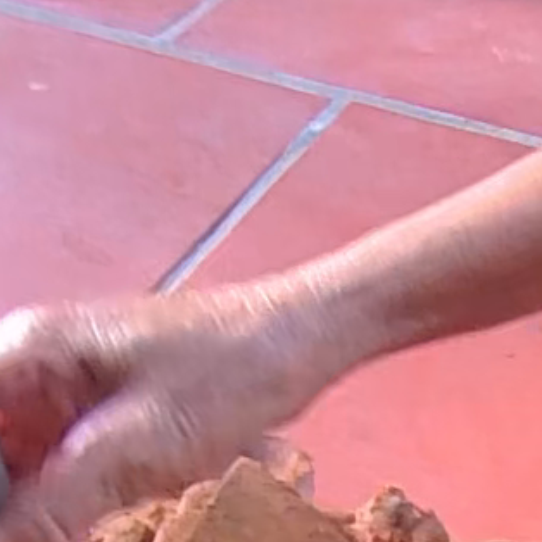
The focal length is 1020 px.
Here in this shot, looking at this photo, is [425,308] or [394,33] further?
[394,33]

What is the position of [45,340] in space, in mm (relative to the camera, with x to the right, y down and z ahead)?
(-62, 19, 290)

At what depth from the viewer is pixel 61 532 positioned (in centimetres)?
27.3

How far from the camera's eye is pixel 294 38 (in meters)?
1.093

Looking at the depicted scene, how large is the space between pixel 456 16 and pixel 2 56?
1.593 feet

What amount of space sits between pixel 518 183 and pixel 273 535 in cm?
17.7

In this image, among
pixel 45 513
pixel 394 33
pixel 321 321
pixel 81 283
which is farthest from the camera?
pixel 394 33

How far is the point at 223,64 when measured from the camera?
3.481 ft

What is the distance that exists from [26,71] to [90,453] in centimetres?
86.7

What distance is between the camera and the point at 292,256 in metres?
0.851

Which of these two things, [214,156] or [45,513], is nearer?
[45,513]

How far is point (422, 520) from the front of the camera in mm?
434

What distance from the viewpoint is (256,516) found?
41.1cm

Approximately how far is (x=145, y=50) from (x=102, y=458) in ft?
2.892

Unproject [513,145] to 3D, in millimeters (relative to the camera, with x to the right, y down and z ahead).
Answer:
(227, -118, 938)

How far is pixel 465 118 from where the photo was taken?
963mm

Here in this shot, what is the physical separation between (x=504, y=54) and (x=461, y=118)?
10.1 centimetres

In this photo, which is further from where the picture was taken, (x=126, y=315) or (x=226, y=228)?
(x=226, y=228)

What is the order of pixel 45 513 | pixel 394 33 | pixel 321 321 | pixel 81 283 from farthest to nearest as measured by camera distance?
pixel 394 33 → pixel 81 283 → pixel 321 321 → pixel 45 513

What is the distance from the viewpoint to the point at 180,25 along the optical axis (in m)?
1.161

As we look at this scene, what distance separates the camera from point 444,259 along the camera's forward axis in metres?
0.309

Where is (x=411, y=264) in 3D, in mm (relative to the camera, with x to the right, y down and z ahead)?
(43, -2, 308)

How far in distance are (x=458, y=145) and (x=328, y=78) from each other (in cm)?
18.1
